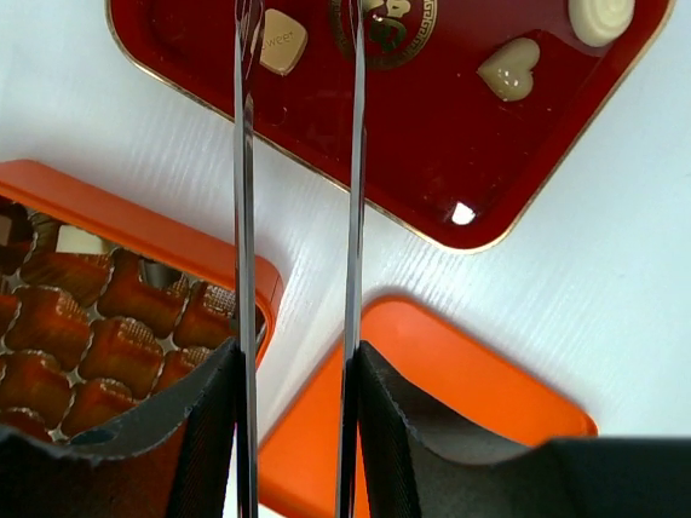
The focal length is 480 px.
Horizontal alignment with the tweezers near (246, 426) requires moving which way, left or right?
Left.
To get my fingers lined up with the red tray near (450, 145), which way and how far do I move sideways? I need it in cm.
8.2 cm right.
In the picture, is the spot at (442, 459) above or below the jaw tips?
Below.
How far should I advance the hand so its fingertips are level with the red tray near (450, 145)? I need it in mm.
Approximately 147 mm.
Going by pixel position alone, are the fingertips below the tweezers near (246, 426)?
No.
